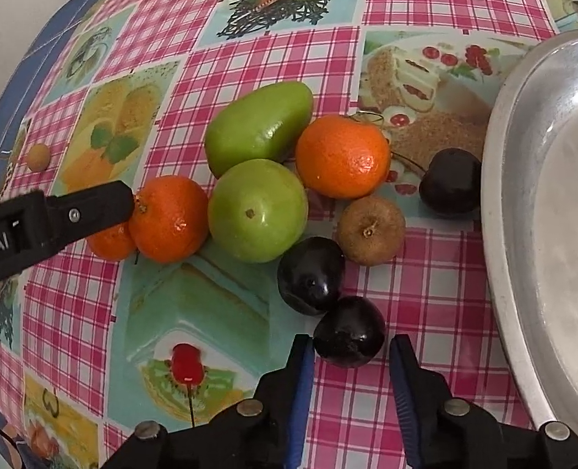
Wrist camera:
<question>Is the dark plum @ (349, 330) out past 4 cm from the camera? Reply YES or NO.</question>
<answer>YES</answer>
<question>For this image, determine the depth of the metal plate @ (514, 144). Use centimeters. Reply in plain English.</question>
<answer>I'd say 10.4 cm.</answer>
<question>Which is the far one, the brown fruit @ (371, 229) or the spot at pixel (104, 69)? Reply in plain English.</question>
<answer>I'd go with the spot at pixel (104, 69).</answer>
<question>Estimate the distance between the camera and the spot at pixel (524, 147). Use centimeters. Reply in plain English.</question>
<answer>It's roughly 11.1 cm from the lens.</answer>
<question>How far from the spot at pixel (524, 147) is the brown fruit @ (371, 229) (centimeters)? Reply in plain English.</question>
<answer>Roughly 7.6 cm in a straight line.</answer>
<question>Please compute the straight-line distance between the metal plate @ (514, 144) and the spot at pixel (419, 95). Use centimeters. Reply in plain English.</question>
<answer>They're about 6.2 cm apart.</answer>
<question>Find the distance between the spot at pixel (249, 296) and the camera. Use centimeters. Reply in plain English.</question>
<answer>I'd say 14.9 cm.</answer>
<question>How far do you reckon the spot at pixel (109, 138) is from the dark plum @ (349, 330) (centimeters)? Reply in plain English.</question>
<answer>It comes to 22.1 cm.</answer>
